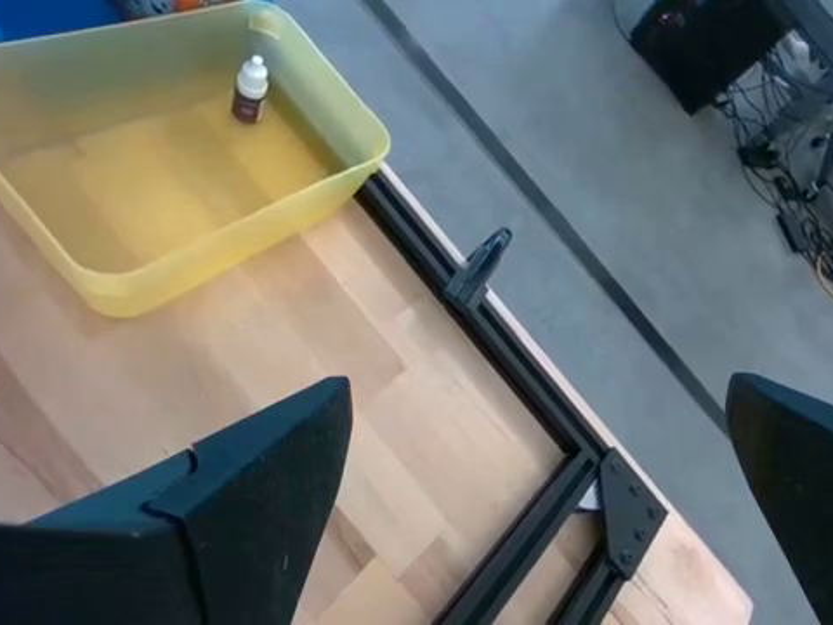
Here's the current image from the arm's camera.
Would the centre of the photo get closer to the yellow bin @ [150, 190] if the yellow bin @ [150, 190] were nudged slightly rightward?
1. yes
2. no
1
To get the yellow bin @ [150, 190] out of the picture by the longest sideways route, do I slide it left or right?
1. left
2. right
2
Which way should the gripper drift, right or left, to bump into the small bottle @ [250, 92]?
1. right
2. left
2
